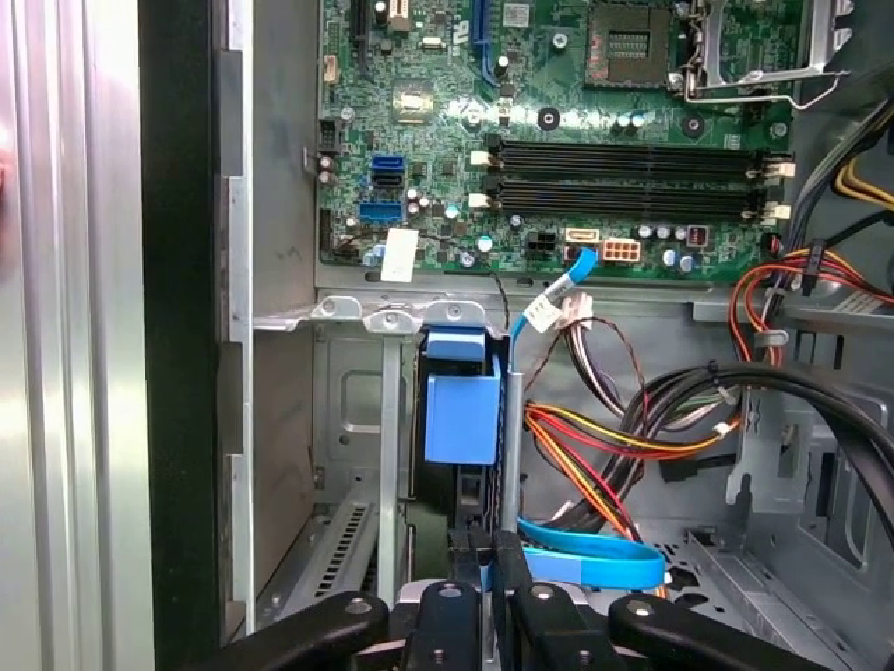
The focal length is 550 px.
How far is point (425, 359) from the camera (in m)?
0.161
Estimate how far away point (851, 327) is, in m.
0.232
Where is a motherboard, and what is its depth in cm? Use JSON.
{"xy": [525, 133], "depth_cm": 28.5}
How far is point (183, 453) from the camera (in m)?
0.148
